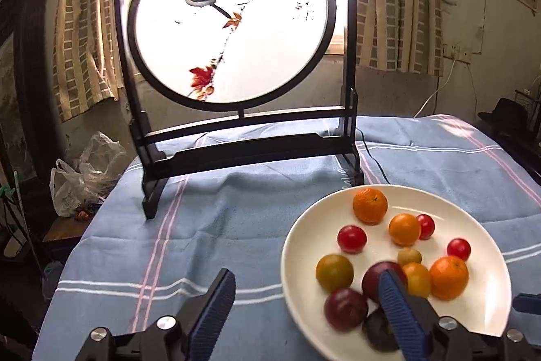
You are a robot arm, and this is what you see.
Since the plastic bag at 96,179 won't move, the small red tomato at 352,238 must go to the left in the image to meet it.
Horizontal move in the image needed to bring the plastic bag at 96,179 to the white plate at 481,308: right.
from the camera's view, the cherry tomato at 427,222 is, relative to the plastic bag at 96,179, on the right.
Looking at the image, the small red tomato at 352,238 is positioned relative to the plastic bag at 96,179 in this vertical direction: down.
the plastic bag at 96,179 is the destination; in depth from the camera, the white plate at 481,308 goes farther
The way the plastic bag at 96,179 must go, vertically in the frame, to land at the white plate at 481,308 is down.
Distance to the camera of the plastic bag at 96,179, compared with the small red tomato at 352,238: farther.
